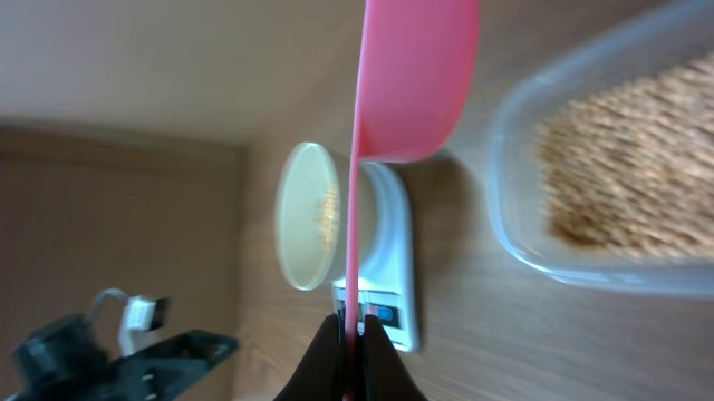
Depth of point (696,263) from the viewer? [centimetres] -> 16.3 cm
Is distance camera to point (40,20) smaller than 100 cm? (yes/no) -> yes
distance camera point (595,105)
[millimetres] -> 210 mm
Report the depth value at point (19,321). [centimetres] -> 86.8 cm
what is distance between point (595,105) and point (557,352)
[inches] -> 6.7 in
